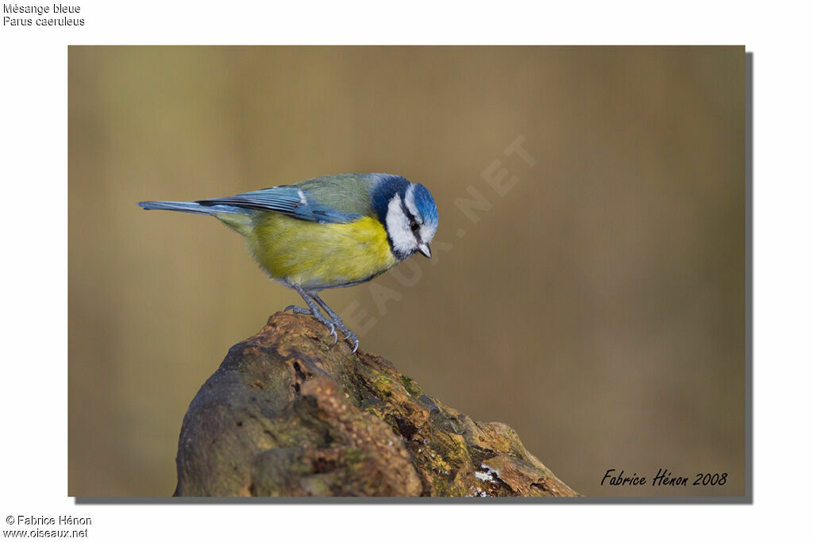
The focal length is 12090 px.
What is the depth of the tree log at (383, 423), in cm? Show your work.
Edges: (174, 494), (578, 496)
Physical size ~ 15.1 cm
Size in the image = sqrt((578 - 174)**2 + (496 - 494)**2) = 404 px
Depth = focal length * physical size / size in the image = 12090 * 15.1 / 404 = 451.9 cm
